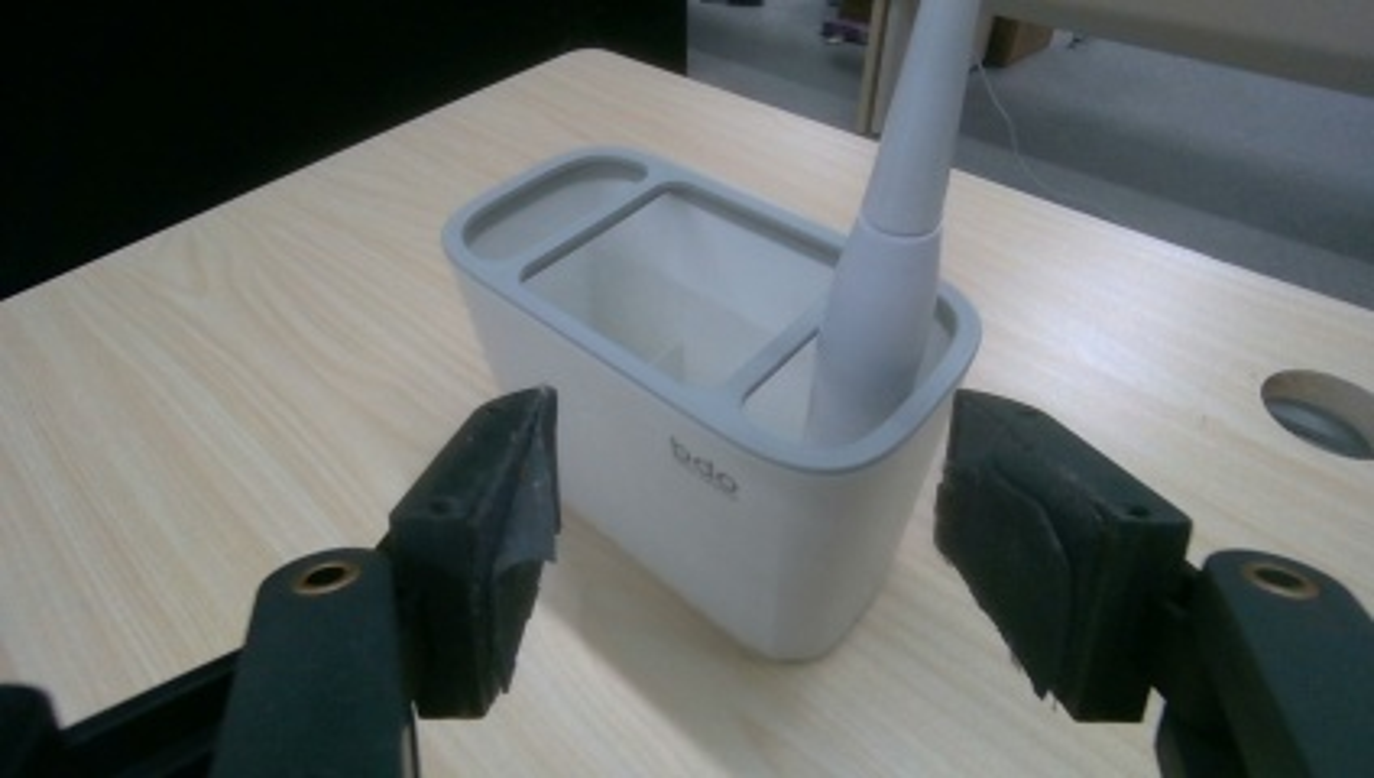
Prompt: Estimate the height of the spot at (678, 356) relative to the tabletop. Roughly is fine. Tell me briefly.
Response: Relative to the tabletop, the height of the spot at (678, 356) is 3cm.

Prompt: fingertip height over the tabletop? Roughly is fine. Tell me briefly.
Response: The tool tip's height over the tabletop is 14cm.

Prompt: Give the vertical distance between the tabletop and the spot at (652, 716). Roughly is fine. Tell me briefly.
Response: Measured up from the tabletop, the spot at (652, 716) is at 0cm.

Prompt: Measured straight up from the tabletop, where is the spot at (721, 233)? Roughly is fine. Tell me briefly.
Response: Relative to the tabletop, the height of the spot at (721, 233) is 10cm.

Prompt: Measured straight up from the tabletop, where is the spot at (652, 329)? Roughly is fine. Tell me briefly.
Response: Relative to the tabletop, the height of the spot at (652, 329) is 4cm.

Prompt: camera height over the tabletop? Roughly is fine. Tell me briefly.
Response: The lens's height over the tabletop is 23cm.

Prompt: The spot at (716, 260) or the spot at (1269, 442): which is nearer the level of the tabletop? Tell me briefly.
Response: The one that's lower is the spot at (1269, 442).

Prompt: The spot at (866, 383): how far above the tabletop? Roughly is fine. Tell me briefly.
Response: Measured up from the tabletop, the spot at (866, 383) is at 11cm.

